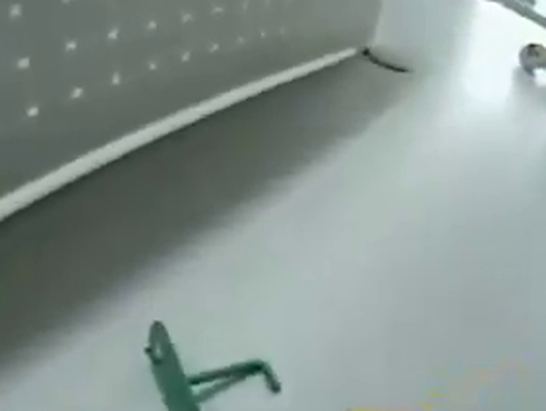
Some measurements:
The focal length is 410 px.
(1) depth from camera for the spot at pixel (6, 212)
Solution: 18.1 cm.
(2) Please tell me the depth of the spot at pixel (303, 313) as seen from the camera.
Solution: 17.4 cm.
(3) How far from the spot at pixel (6, 212) is the spot at pixel (303, 313)?
Solution: 15.7 cm.
(4) Based on this photo, what's the distance between the spot at pixel (150, 371) and the spot at pixel (20, 361)?
Solution: 5.3 cm.
